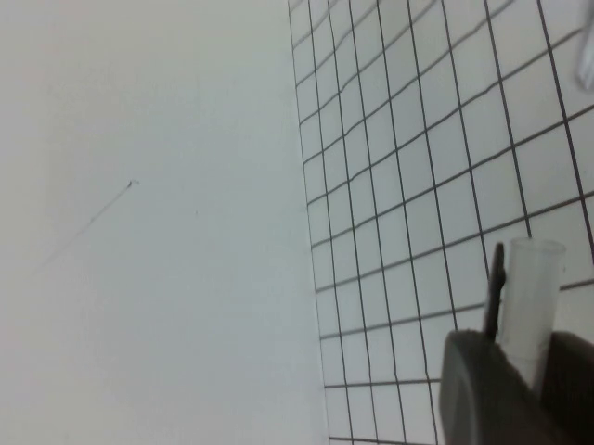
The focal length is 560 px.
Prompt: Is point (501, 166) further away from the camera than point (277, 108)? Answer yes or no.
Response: No.

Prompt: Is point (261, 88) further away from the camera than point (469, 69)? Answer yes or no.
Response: Yes.

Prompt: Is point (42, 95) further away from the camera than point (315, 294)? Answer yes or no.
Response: No.

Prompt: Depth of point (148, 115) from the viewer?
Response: It's roughly 509 millimetres from the lens.

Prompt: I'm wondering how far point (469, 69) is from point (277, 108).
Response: The distance is about 215 millimetres.

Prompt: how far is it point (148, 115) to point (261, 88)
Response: Close to 135 millimetres.

